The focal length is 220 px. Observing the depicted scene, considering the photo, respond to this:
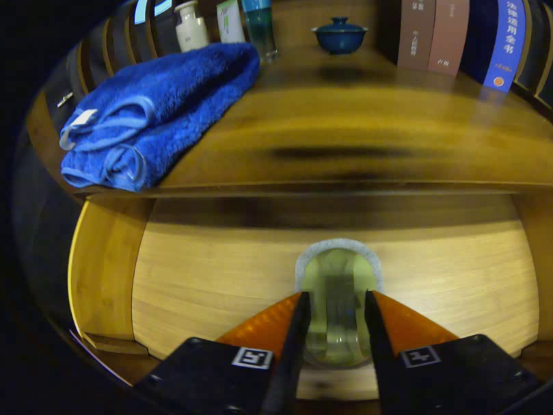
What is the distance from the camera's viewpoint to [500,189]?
2.86 inches

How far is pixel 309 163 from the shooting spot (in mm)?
112

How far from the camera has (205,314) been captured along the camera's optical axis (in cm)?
19.8

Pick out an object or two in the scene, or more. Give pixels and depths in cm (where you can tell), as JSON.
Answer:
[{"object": "lidded blue bowl", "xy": [340, 35]}, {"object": "glossy worktop", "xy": [374, 135], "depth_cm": 11.3}, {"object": "folded blue towel", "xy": [159, 111]}, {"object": "tumbler", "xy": [258, 22]}]

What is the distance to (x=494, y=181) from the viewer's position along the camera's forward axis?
0.073 metres

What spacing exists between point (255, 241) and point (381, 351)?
0.557 ft

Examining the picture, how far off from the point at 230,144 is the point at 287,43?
31.0 cm

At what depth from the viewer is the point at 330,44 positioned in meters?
0.201

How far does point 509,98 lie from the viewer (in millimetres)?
111

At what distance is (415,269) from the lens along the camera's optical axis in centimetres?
16.5

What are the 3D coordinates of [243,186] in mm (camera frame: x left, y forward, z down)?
(17, 115, -12)

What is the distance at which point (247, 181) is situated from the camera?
0.114 meters

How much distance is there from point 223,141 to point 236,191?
0.160 feet

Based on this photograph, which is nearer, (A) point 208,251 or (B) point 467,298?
(B) point 467,298

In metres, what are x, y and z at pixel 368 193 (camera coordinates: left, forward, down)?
(-0.042, 0.098, -0.008)

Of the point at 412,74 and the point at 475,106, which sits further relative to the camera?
the point at 412,74

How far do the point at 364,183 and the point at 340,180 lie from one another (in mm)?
11
